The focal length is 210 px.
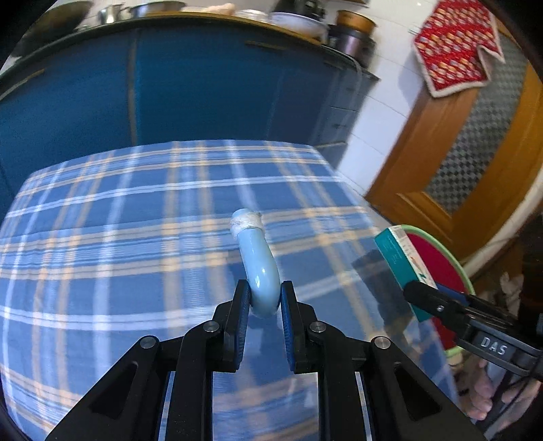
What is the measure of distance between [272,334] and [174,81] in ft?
1.763

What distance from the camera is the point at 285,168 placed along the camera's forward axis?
29.1 centimetres

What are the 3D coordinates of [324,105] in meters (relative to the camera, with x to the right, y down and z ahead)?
(0.262, -0.579, 0.807)

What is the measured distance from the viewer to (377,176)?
3.837 feet

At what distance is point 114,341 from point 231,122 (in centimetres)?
63.7

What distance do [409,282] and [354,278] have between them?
63 mm

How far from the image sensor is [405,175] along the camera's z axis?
39.00 inches

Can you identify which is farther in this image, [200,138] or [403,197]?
[403,197]

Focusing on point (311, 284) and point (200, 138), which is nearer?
point (311, 284)

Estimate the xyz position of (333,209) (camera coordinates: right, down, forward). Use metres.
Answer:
(0.082, -0.028, 0.250)

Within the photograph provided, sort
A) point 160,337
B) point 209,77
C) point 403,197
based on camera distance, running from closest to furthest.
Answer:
1. point 160,337
2. point 209,77
3. point 403,197

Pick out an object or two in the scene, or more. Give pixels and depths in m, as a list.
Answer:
- curved pale-blue plastic tube [259,268]: 0.114 m
- blue plaid cloth [136,244]: 0.164 m

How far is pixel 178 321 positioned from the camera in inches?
5.22

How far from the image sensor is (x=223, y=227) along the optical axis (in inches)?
7.80

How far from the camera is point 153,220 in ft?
0.607

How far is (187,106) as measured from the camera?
1.458 feet

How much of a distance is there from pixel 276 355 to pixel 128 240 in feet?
0.528

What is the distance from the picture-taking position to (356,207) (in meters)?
0.267
